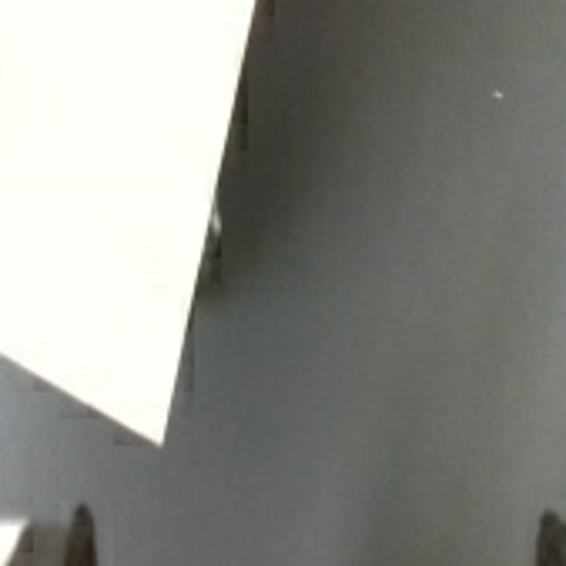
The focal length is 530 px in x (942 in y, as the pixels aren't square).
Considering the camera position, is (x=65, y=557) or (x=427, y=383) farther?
(x=427, y=383)

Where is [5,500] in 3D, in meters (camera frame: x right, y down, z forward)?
(-0.078, 0.035, 0.150)

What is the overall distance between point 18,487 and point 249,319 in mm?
70

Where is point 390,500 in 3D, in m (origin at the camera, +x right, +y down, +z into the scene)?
(0.032, 0.037, 0.160)

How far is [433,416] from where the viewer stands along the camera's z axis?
0.519 feet

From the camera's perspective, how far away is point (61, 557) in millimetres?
75

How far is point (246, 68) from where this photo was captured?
0.462 ft

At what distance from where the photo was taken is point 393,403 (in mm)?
156

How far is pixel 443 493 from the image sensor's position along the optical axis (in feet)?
0.530

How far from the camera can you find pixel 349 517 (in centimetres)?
16.0

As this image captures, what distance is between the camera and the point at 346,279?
150 mm

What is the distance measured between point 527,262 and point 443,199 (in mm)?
28

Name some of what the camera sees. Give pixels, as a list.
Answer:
- blurred white panel (68, 179)

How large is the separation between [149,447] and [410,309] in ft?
0.257

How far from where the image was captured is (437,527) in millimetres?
163

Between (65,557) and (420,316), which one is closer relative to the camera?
(65,557)
